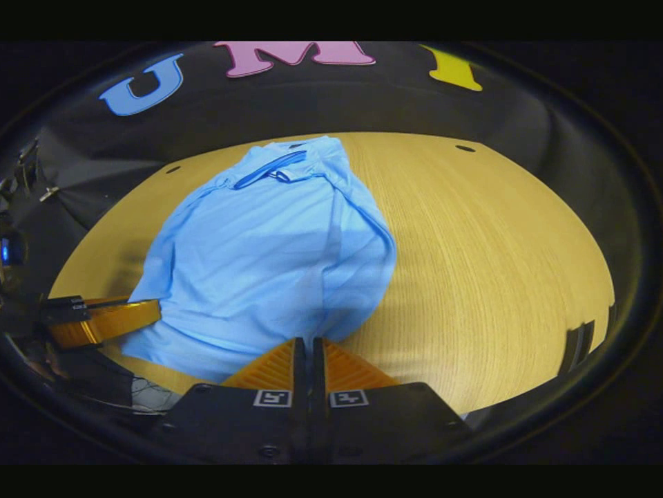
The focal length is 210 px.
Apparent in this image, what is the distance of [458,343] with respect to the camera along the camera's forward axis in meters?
0.141

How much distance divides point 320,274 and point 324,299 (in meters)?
0.028

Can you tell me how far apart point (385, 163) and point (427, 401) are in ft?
1.353

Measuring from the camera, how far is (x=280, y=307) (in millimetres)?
178

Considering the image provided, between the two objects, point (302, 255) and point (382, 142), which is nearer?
point (302, 255)

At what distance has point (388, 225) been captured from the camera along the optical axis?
0.795 ft

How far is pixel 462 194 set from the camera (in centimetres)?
29.6

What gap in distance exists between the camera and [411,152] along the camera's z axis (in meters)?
0.424

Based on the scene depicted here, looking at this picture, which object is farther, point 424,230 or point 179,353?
point 424,230

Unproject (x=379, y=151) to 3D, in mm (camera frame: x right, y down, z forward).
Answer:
(117, -254, 418)

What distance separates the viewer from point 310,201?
279mm

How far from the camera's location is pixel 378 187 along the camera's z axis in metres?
0.303

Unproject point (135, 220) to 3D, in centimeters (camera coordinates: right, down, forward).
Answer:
(-54.5, -11.4, 37.3)

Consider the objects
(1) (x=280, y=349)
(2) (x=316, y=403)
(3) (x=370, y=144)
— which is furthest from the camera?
(3) (x=370, y=144)

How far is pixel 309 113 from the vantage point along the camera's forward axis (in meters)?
0.492

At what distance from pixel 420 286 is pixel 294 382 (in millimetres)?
152

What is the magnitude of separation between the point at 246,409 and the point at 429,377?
146mm

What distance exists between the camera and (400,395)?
6.2 cm

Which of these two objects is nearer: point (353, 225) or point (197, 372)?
point (197, 372)

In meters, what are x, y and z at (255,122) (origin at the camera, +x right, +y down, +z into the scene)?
(-0.220, -0.469, 0.508)

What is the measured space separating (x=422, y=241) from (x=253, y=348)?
0.700 feet

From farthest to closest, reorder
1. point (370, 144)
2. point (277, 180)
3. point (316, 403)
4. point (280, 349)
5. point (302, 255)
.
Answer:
point (370, 144), point (277, 180), point (302, 255), point (280, 349), point (316, 403)

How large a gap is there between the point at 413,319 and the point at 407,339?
0.070 feet
